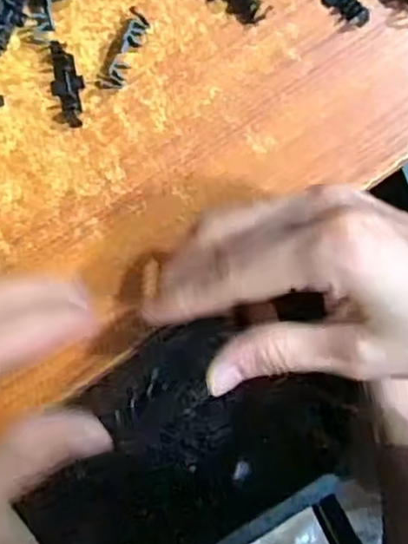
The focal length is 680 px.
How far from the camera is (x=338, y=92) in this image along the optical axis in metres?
0.292

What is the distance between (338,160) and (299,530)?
71.7cm

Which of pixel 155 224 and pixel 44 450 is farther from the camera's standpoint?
pixel 155 224

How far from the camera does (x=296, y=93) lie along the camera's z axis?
11.49 inches

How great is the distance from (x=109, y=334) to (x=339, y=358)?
0.104 metres

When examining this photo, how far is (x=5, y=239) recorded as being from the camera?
11.43 inches

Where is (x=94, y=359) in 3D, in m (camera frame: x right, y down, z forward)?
(-0.047, 0.036, 0.296)

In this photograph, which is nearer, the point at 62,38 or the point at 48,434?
the point at 48,434

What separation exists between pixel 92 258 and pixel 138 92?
7.4cm

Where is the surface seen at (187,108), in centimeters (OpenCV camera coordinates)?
(-0.7, -7.1, 29.0)

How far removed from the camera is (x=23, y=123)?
11.30 inches

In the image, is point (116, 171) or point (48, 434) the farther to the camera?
point (116, 171)

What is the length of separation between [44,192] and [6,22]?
0.243 feet

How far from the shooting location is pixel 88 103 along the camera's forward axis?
0.287 meters

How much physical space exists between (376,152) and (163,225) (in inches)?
3.88

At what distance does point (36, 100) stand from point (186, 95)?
2.55 inches

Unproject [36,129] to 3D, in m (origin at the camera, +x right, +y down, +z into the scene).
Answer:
(-0.072, -0.061, 0.288)

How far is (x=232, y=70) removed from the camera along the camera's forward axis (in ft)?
0.951

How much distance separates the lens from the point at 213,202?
0.961ft

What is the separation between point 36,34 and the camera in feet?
0.930

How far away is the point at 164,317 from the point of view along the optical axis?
0.245 m
